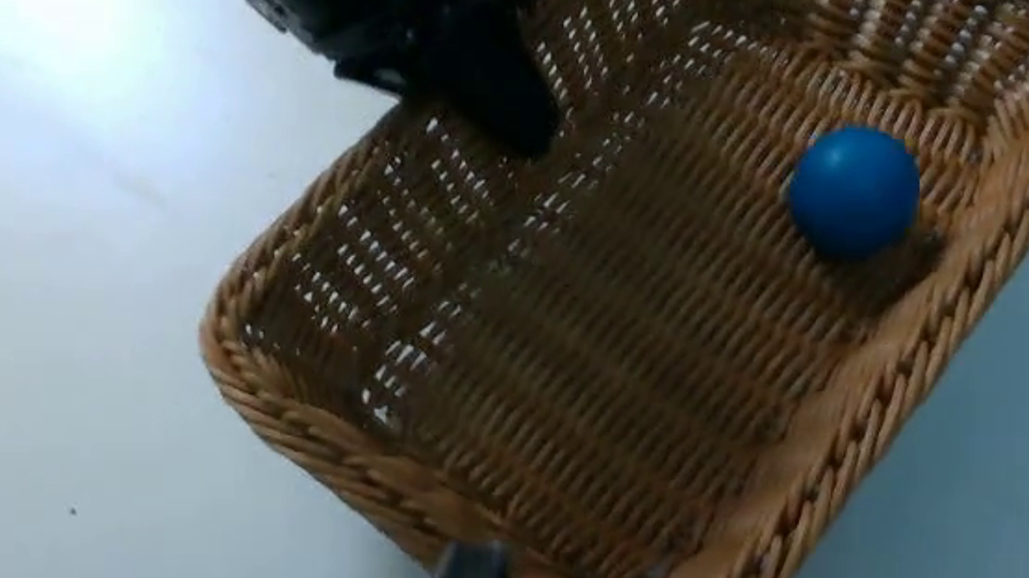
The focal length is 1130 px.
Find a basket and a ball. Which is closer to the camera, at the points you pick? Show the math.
Basket: pixel (353, 454), depth ≈ 31.2 cm
Ball: pixel (855, 188), depth ≈ 41.1 cm
Depths: 31.2 < 41.1
Answer: basket
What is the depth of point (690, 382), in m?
0.41
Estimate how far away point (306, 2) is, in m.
0.33
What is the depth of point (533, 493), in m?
0.39
